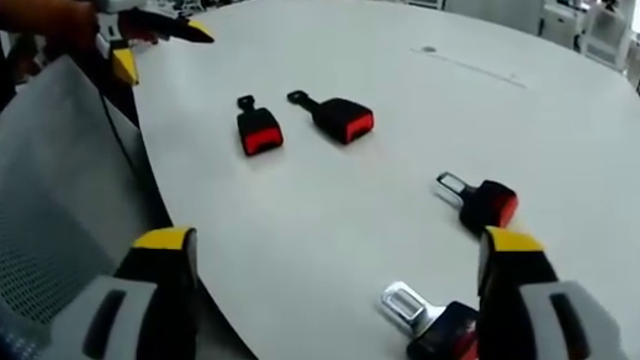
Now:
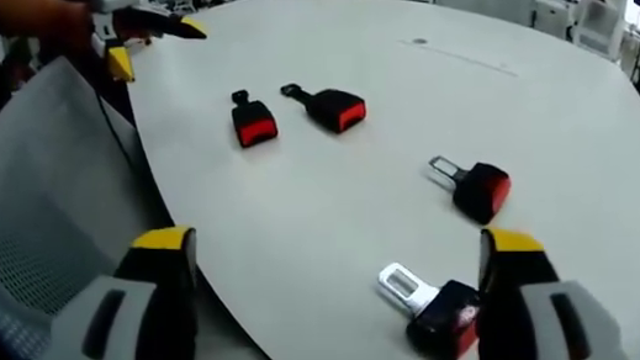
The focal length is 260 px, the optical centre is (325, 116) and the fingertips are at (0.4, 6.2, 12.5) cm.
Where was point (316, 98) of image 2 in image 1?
[323, 106]
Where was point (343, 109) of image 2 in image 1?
[350, 119]
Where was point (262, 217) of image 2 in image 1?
[265, 228]
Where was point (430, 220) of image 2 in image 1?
[436, 238]
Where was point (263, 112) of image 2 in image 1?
[269, 120]
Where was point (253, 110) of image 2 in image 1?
[259, 117]
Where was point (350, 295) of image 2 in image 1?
[352, 310]
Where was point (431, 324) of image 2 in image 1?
[432, 344]
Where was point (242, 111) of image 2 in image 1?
[247, 118]
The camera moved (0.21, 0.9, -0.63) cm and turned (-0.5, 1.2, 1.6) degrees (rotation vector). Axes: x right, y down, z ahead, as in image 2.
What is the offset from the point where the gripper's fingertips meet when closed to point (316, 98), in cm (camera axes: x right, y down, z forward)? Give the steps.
Same point in image 1: (323, 106)
Lens distortion: small
With the camera's turn undone = (323, 106) rotated by (0.5, -1.2, -1.6) degrees = (317, 104)
Shift in y = 104 − 98 = 6 px, too small to triangulate
Depth by eye ≈ 34.5 cm
Right of the camera ≈ -1.3 cm
Down from the camera ≈ -2.5 cm
Offset = (right, down, depth) − fingertips = (-1.3, -2.5, 34.5) − (0.4, 6.2, 12.5) = (-1.7, -8.7, 22.0) cm
Would closing now pinch that exact spot? no
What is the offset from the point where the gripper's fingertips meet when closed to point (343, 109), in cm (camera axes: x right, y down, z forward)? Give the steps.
Same point in image 1: (350, 119)
Lens distortion: small
With the camera's turn undone = (350, 119) rotated by (0.5, -1.2, -1.6) degrees = (345, 116)
Shift in y = 116 − 109 = 7 px, too small to triangulate
Depth by eye ≈ 31.0 cm
Right of the camera = (x − centre x) × depth / focal length = (343 − 325) × 31.0 / 260 = 2.1 cm
Down from the camera = (y − centre y) × depth / focal length = (109 − 116) × 31.0 / 260 = -0.8 cm
Offset = (right, down, depth) − fingertips = (2.1, -0.8, 31.0) − (0.4, 6.2, 12.5) = (1.7, -7.0, 18.5) cm
Would closing now pinch that exact spot? no
